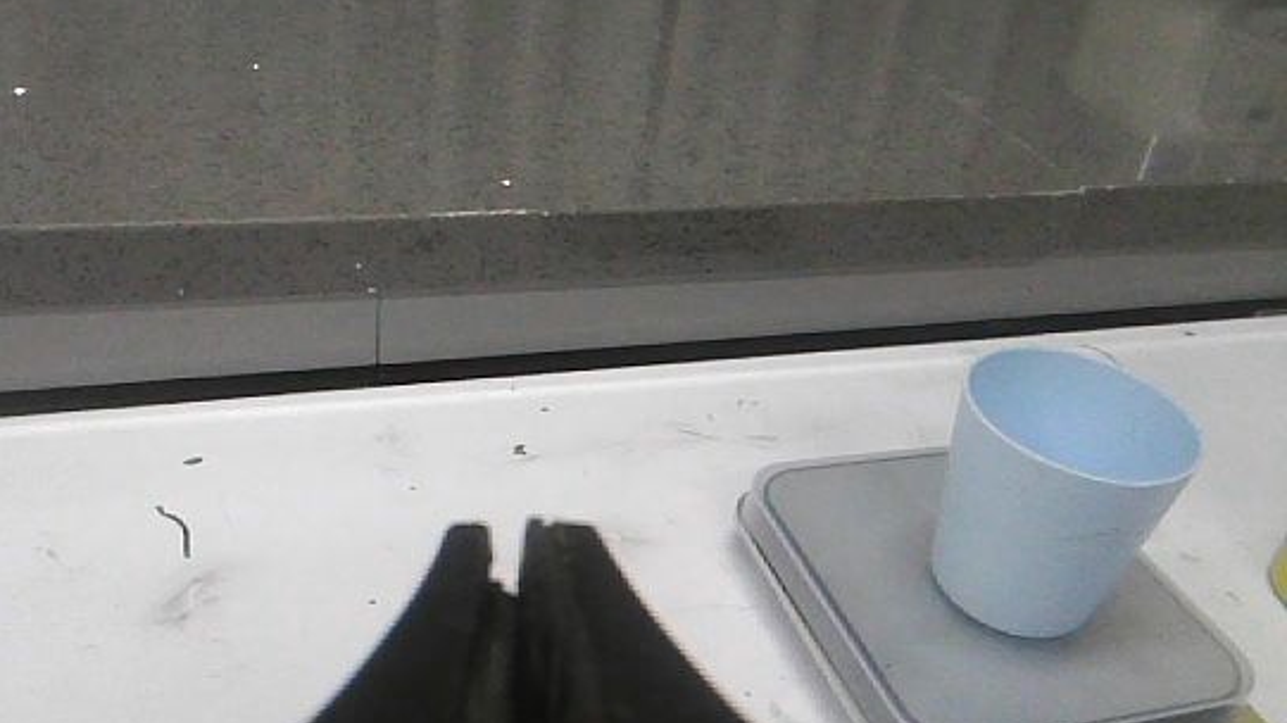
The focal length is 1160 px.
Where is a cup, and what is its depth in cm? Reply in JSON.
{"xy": [1036, 548], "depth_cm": 38.7}
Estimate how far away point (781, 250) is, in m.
0.590
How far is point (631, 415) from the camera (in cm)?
57.6
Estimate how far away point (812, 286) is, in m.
0.618
